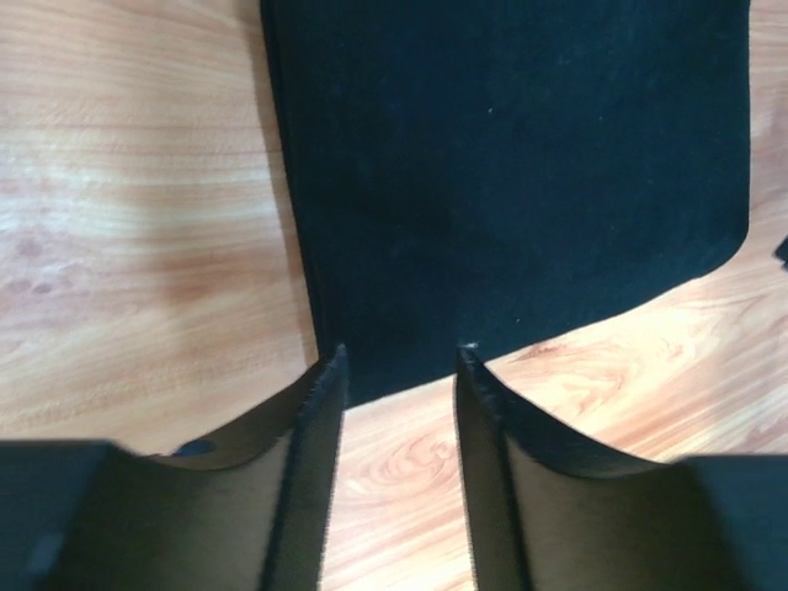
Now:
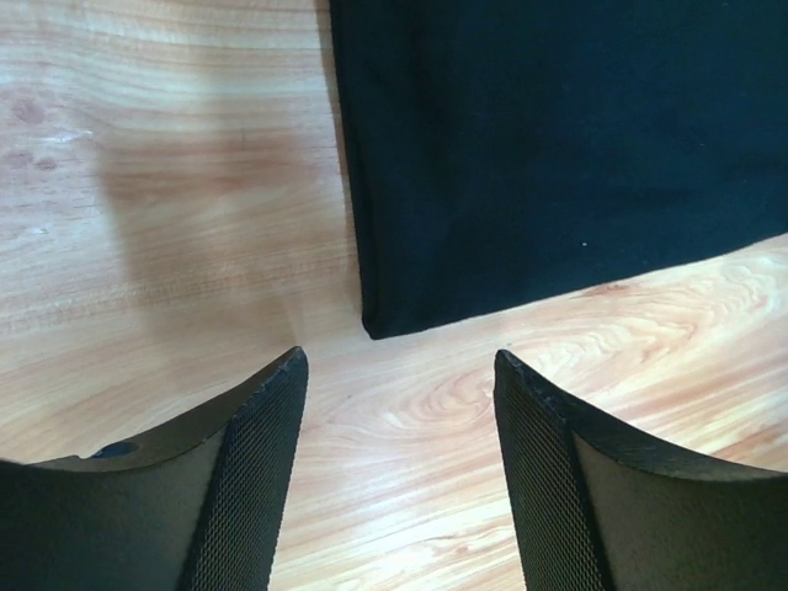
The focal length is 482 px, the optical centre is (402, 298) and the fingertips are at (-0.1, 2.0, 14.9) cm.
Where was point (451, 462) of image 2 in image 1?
[413, 522]
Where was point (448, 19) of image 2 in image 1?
[377, 147]
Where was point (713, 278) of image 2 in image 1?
[632, 334]
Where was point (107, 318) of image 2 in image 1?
[91, 415]
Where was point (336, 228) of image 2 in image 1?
[293, 321]
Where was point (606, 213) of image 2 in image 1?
[528, 288]
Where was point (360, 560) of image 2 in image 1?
out of view
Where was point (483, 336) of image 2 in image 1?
[431, 403]
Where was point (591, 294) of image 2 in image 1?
[525, 358]
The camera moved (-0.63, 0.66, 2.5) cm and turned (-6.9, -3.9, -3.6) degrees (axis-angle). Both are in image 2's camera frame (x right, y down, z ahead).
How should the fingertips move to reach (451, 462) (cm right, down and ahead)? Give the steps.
Match in image 1: (413, 522)
Lens distortion: small
Without the rotation = (413, 522) rotated by (6.9, 3.9, 3.6) degrees = (433, 457)
Parallax in x = 433 - 451 = -18 px
Pixels from centre = 433 - 402 = 31 px
Depth = (focal length × move right - pixels from centre × move ahead) / parallax = (482 × (-0.63) - 31 × 2.5) / (-18) = (-303.66 - 77.5) / (-18) = -381.16 / (-18) = 21.2 cm
Right of the camera = (x - centre x) × depth / focal length = (451 - 402) × 21.2 / 482 = 2.2 cm
Down from the camera = (y - centre y) × depth / focal length = (462 - 298) × 21.2 / 482 = 7.2 cm
Offset = (right, down, depth) - fingertips = (2.2, 7.2, 21.2) - (-0.1, 2.0, 14.9) = (2.3, 5.2, 6.3) cm
Between the fingers? no
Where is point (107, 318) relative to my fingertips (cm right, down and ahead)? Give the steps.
Match in image 1: (91, 415)
Lens distortion: small
Without the rotation = (91, 415) rotated by (6.9, 3.9, 3.6) degrees = (136, 334)
Parallax in x = 136 - 107 = 29 px
Pixels from centre = 136 - 402 = -266 px
Depth = (focal length × move right - pixels from centre × move ahead) / parallax = (482 × (-0.63) - (-266) × 2.5) / 29 = (-303.66 - (-665)) / 29 = 361.34 / 29 = 12.5 cm
Right of the camera = (x - centre x) × depth / focal length = (107 - 402) × 12.5 / 482 = -7.7 cm
Down from the camera = (y - centre y) × depth / focal length = (318 - 298) × 12.5 / 482 = 0.5 cm
Offset = (right, down, depth) - fingertips = (-7.7, 0.5, 12.5) - (-0.1, 2.0, 14.9) = (-7.6, -1.5, -2.4) cm
Between the fingers? no
